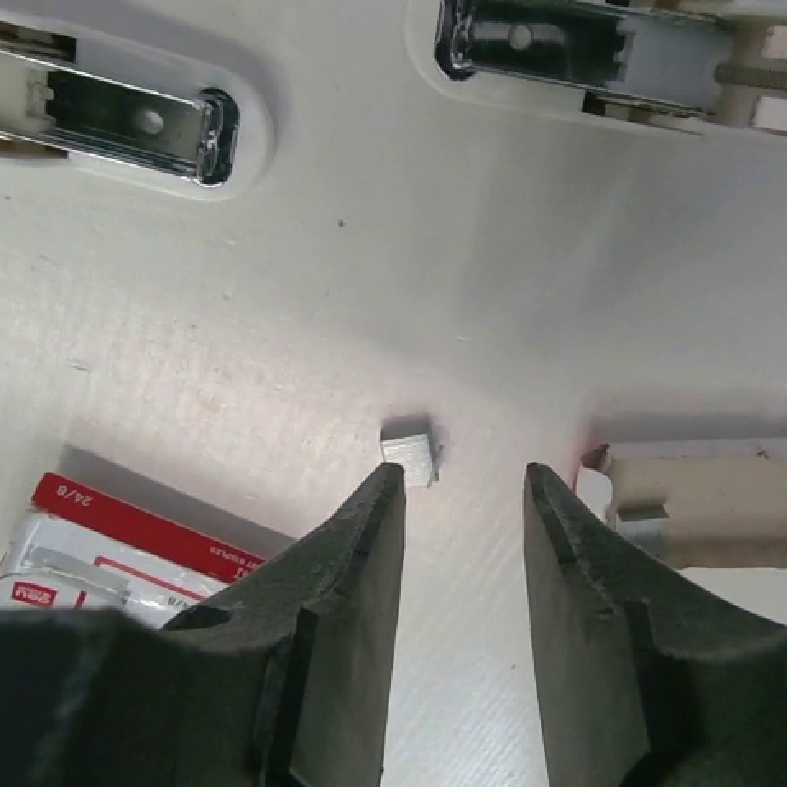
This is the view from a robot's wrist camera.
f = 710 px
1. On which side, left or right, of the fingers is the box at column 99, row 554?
Left.
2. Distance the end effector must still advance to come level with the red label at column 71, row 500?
Still 7 millimetres.
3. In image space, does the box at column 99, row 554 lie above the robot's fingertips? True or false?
False.
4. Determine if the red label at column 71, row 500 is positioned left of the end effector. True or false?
True
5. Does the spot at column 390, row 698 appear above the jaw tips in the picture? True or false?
False.
